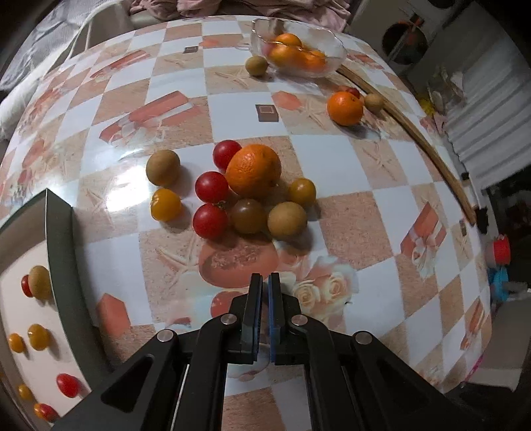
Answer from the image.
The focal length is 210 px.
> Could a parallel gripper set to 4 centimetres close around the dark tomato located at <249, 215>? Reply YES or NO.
YES.
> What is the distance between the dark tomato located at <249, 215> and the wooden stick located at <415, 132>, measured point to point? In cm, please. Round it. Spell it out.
Twenty-six centimetres.
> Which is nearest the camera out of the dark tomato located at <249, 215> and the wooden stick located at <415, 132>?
The dark tomato.
